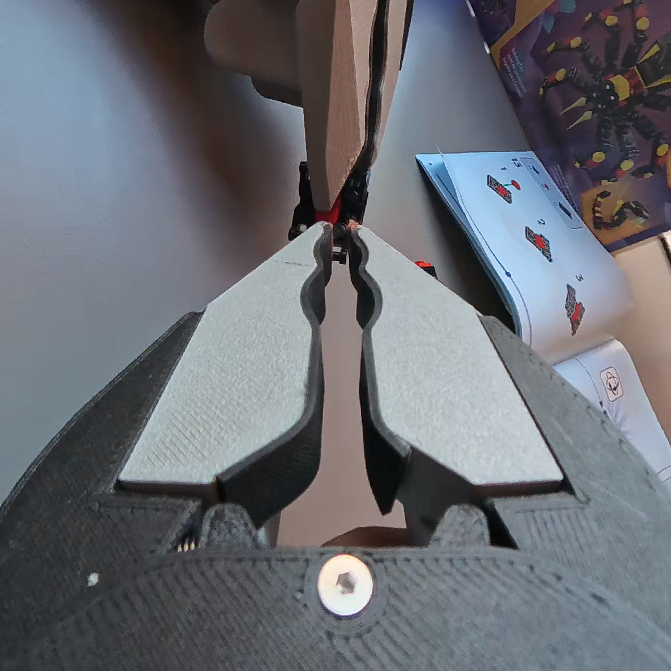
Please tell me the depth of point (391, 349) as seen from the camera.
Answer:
8.8 cm
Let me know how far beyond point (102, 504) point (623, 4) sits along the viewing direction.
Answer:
14.7 cm
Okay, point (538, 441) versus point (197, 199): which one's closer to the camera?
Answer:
Point (538, 441)
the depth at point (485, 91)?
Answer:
27.2 cm
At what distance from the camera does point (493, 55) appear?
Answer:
28.1 cm
